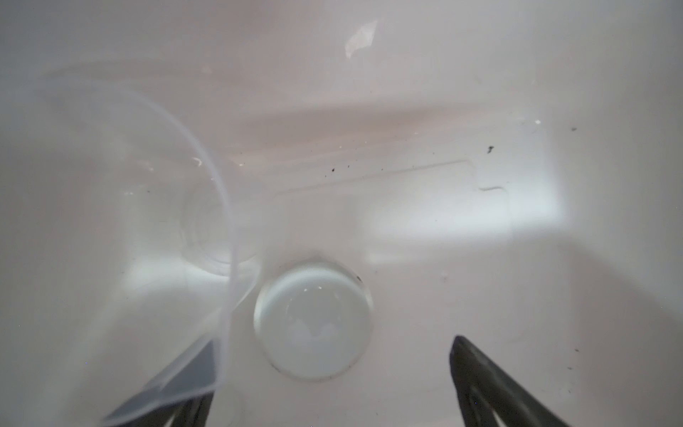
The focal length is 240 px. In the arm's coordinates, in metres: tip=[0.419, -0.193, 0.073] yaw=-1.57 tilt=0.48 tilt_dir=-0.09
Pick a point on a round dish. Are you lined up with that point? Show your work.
Round dish: pixel (312, 321)
Spot straight below the gripper: (325, 299)
Error right in the picture: about -0.008 m
Error up in the picture: about -0.008 m
Picture right, in the arm's axes = (cos(yaw), sin(yaw)) = (cos(-1.57), sin(-1.57)) = (0.001, -1.000)
Picture up, in the arm's axes = (-sin(yaw), cos(yaw)) = (1.000, 0.001)
Move = error right * picture right + error up * picture up = -0.008 * (0.001, -1.000) + (-0.008) * (1.000, 0.001) = (-0.008, 0.008) m
Goal = tip + move = (0.419, -0.193) + (-0.008, 0.008) = (0.411, -0.185) m
Distance to move = sqrt((-0.008)^2 + 0.008^2) = 0.011 m
Lined up (within 0.02 m)? 0.011 < 0.02, so yes
